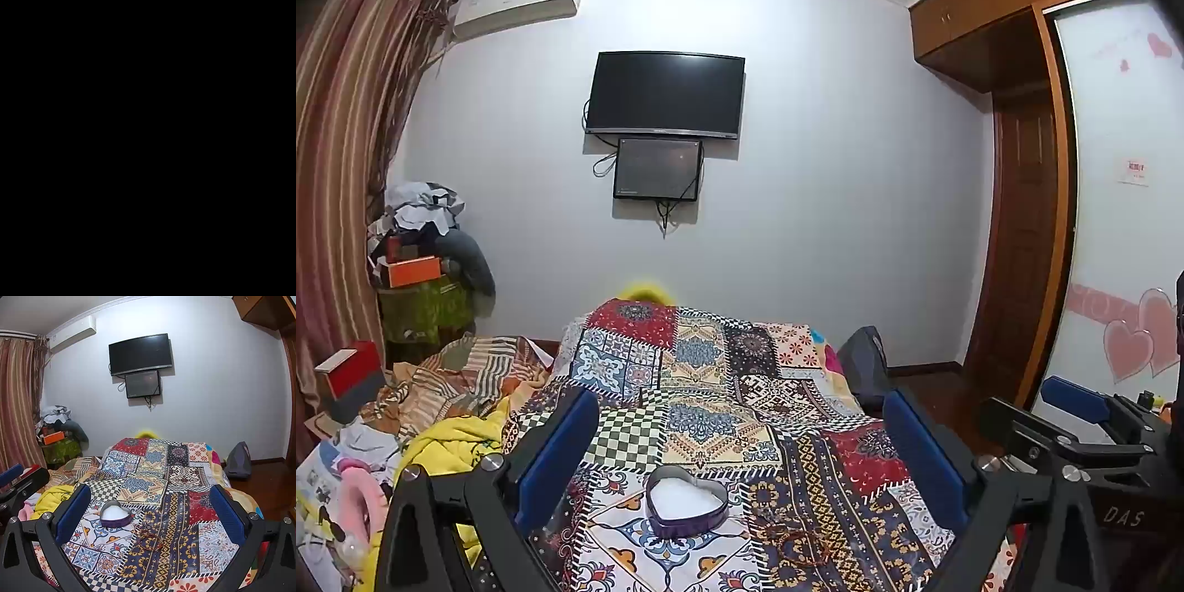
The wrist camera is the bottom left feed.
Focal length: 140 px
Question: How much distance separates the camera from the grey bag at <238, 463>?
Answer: approximately 132.1 cm

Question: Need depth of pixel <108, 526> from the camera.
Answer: approximately 36.3 cm

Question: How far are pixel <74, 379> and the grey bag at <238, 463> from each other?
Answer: approximately 238.7 cm

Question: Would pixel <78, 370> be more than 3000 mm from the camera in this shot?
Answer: no

